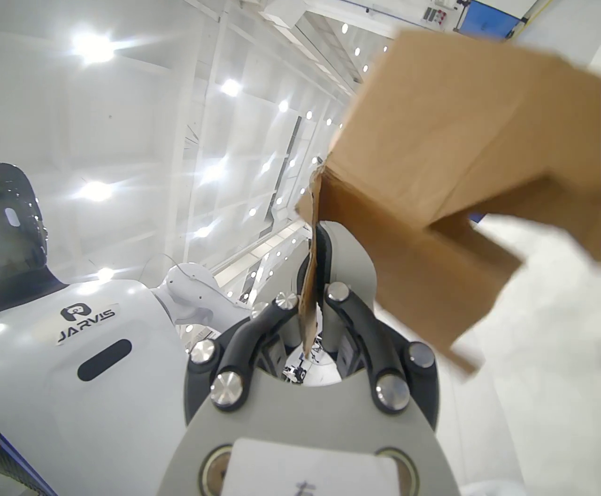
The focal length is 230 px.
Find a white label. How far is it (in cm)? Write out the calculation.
Pixel: (259, 469)
Endpoints: (227, 467), (396, 467)
Size in pixels = 396 - 227 = 169 px
Actual size ≈ 3.6 cm
Depth = focal length * actual size / size in pixels = 230 * 3.6 / 169 = 4.9 cm
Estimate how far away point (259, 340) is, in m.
0.07
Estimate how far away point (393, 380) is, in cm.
5.9
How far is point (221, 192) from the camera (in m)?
4.63
